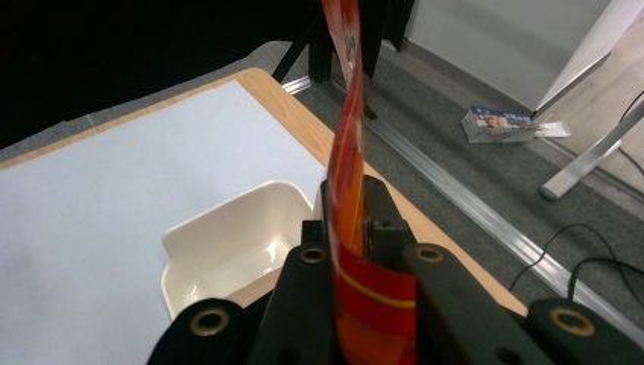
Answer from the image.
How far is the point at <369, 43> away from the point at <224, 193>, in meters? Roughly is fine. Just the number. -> 1.06
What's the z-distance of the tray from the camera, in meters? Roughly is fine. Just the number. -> 0.28
